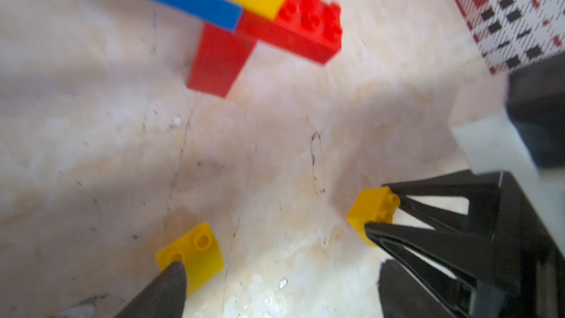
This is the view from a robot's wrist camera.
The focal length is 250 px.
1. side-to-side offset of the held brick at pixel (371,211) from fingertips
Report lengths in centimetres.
It's 6.9 centimetres to the right.
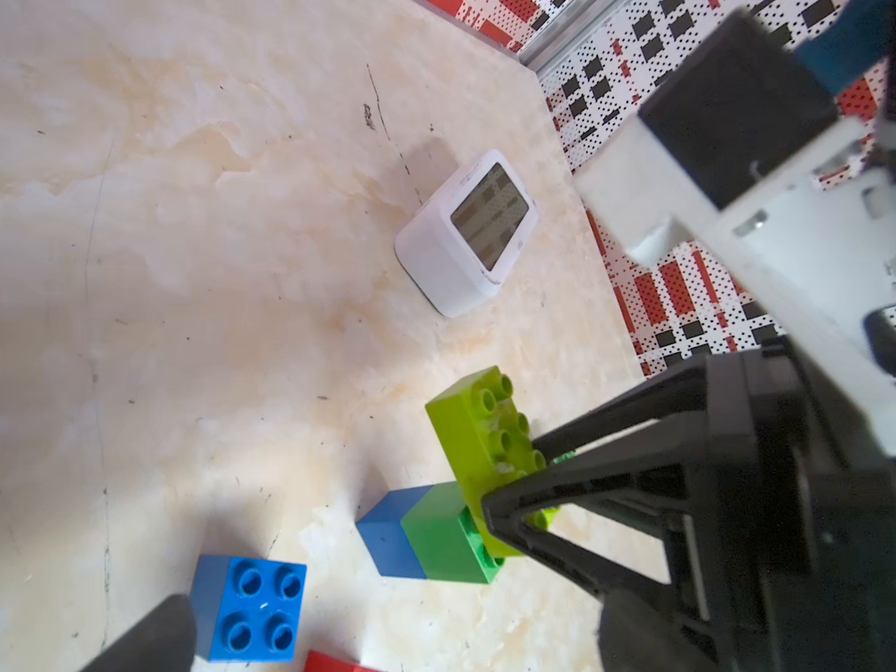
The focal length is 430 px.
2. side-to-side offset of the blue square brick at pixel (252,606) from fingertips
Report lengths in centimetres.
It's 5.2 centimetres to the left.
